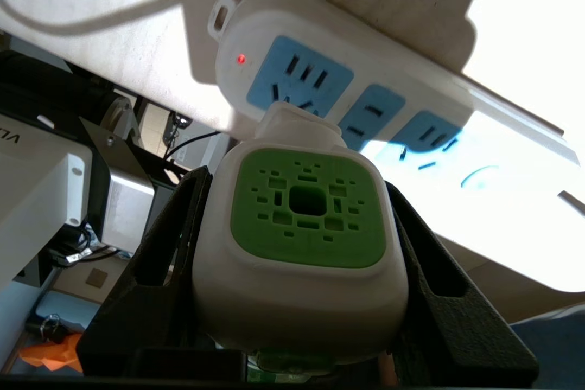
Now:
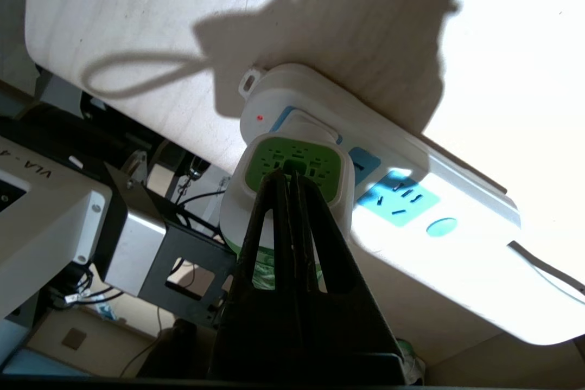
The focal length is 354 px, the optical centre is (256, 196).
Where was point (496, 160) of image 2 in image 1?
[569, 97]
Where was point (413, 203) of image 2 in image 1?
[446, 152]
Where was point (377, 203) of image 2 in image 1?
[400, 157]
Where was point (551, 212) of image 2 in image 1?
out of view
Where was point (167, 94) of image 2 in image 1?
[114, 34]
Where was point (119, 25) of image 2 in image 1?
out of view
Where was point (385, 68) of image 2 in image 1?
out of view
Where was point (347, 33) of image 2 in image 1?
out of view
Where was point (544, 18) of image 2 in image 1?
out of view
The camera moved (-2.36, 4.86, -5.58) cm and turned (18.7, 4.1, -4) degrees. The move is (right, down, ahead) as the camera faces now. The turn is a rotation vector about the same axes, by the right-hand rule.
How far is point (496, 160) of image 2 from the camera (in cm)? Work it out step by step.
Same point in image 1: (569, 97)
Lens distortion: small
With the camera's turn undone = (569, 97) rotated by (-18.7, -4.1, 4) degrees = (521, 236)
Disparity in y = 236 - 160 = 76 px
Pixels from centre = 236 - 196 = 40 px
Depth = (focal length * move down - pixels from centre * move ahead) / disparity = (354 * 4.86 - 40 * (-5.58)) / 76 = (1720.44 - (-223.2)) / 76 = 1943.64 / 76 = 25.6 cm
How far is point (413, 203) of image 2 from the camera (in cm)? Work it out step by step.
Same point in image 1: (446, 152)
Lens distortion: small
With the camera's turn undone = (446, 152) rotated by (-18.7, -4.1, 4) degrees = (416, 281)
Disparity in y = 281 - 203 = 78 px
Pixels from centre = 281 - 196 = 85 px
Depth = (focal length * move down - pixels from centre * move ahead) / disparity = (354 * 4.86 - 85 * (-5.58)) / 78 = (1720.44 - (-474.3)) / 78 = 2194.74 / 78 = 28.1 cm
